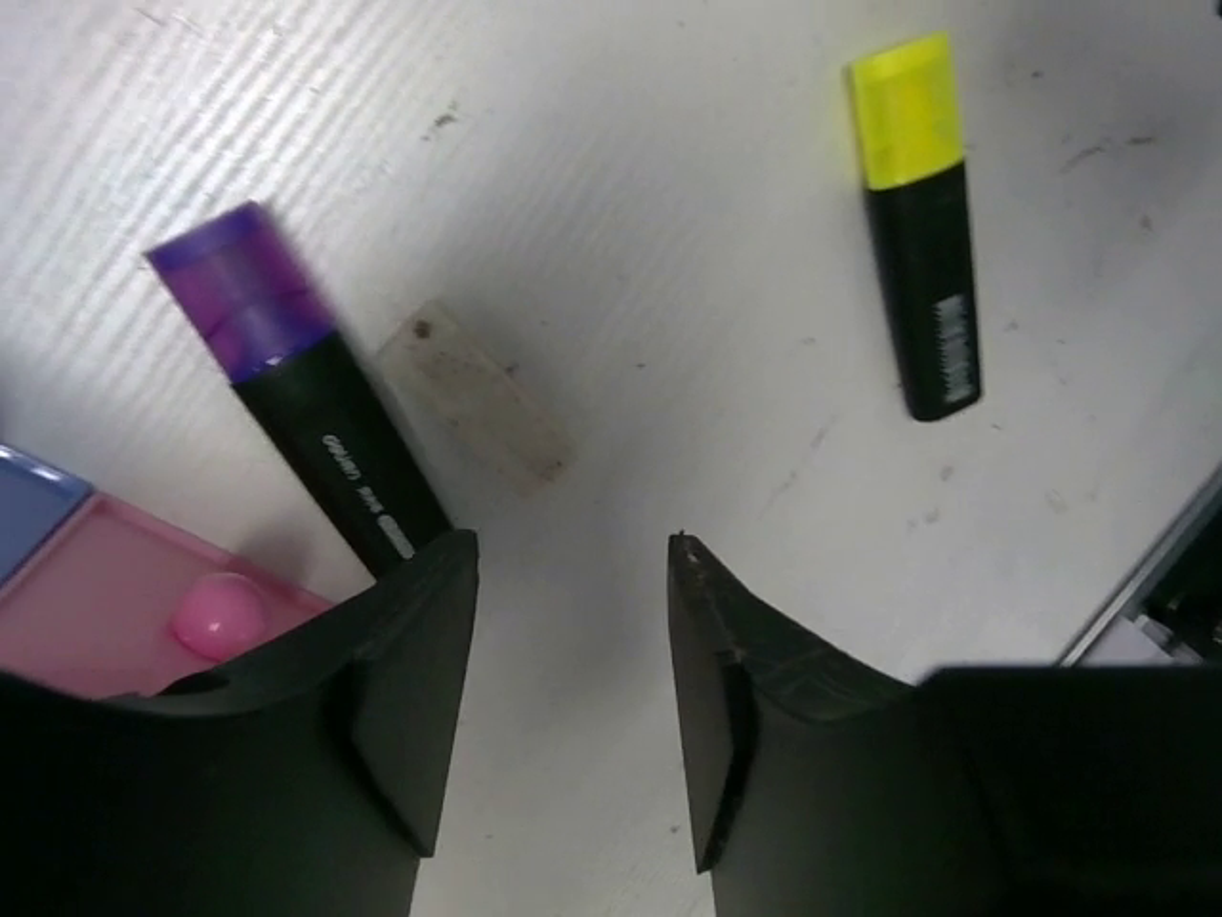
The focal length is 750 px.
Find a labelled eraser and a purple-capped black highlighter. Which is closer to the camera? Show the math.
Labelled eraser: pixel (434, 362), depth ≈ 18.0 cm
Purple-capped black highlighter: pixel (231, 272), depth ≈ 15.9 cm
Comparison: 15.9 < 18.0
Closer to the camera: purple-capped black highlighter
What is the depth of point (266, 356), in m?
0.166
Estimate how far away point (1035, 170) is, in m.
0.220
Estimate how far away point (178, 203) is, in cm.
16.5
